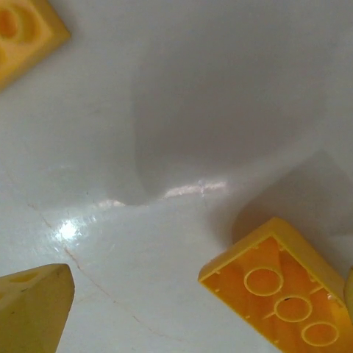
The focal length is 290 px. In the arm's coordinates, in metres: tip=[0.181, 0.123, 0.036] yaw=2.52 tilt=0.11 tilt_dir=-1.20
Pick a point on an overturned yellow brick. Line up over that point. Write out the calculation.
Overturned yellow brick: pixel (287, 298)
Where the gripper would land: (210, 270)
Offset right in the picture ≈ 0.025 m
Offset up in the picture ≈ -0.006 m
Picture right, in the arm's axes = (cos(yaw), sin(yaw)) = (cos(2.52), sin(2.52)) = (-0.813, 0.582)
Picture up, in the arm's axes = (-sin(yaw), cos(yaw)) = (-0.582, -0.813)
Move = offset right × picture right + offset up × picture up = 0.025 × (-0.813, 0.582) + (-0.006) × (-0.582, -0.813) = (-0.017, 0.019) m
New position = tip + move = (0.181, 0.123) + (-0.017, 0.019) = (0.164, 0.142) m
Distance to move = √((-0.017)² + 0.019²) = 0.025 m
Lined up before the move (within 0.02 m)? 0.025 ≥ 0.02, so no
